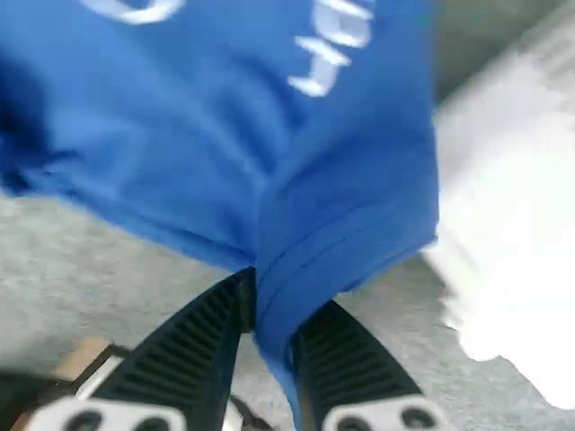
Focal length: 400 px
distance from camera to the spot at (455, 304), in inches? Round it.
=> approximately 7 in
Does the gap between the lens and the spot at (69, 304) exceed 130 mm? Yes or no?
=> yes
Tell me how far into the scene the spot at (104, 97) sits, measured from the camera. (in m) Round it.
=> approximately 0.15 m
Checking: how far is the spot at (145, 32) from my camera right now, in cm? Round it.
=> approximately 14 cm
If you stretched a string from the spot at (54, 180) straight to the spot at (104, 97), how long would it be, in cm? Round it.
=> approximately 5 cm
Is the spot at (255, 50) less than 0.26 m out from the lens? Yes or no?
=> yes
